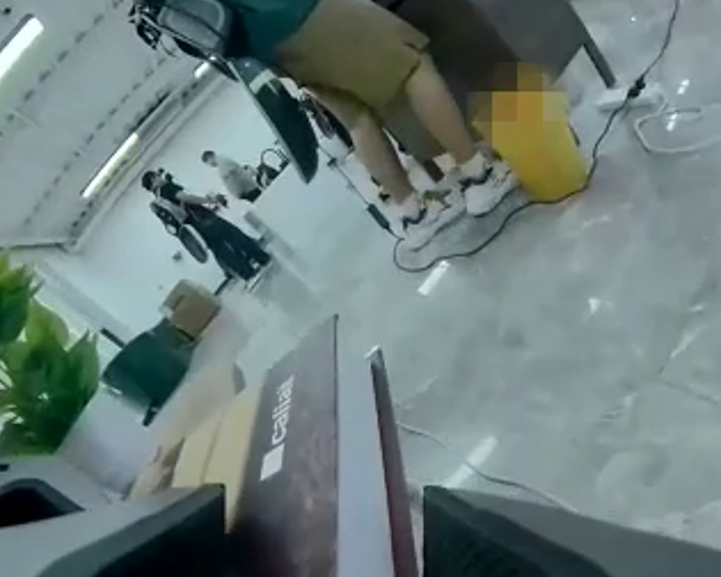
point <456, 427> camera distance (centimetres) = 64.3
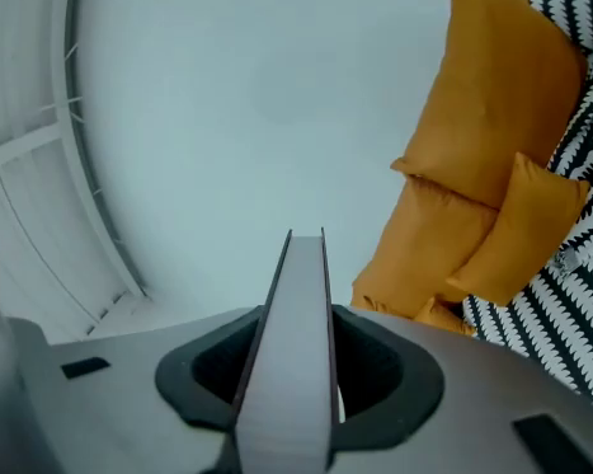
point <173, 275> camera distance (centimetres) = 145.9
